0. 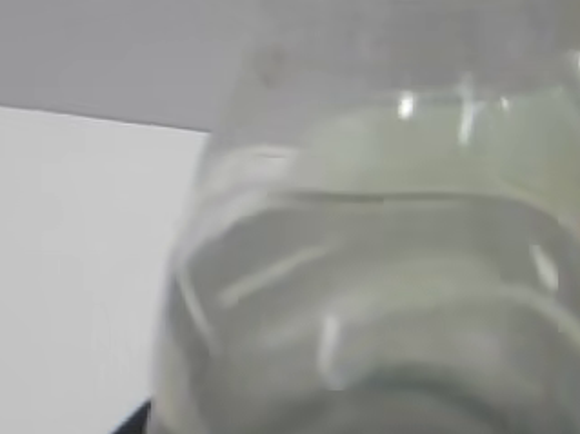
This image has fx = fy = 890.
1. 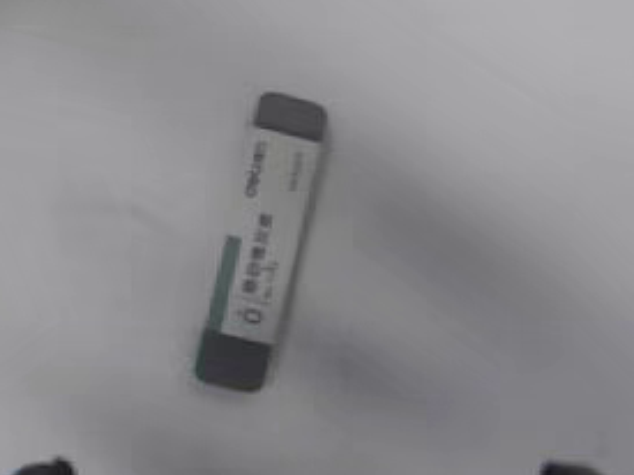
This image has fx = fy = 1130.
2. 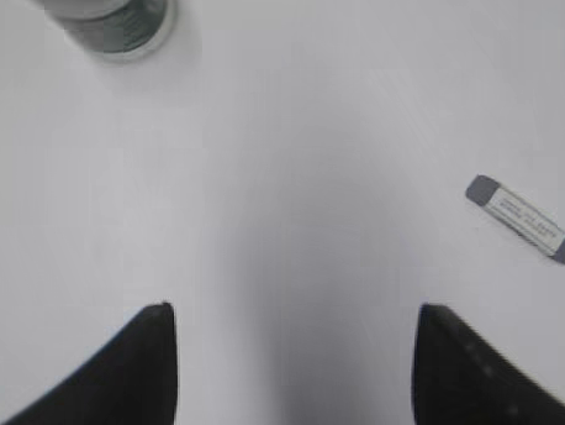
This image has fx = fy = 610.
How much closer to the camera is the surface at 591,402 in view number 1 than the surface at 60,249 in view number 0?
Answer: 53 mm
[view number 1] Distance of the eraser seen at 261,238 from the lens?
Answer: around 240 mm
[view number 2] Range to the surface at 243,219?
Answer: around 330 mm
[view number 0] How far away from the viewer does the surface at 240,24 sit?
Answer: around 337 mm
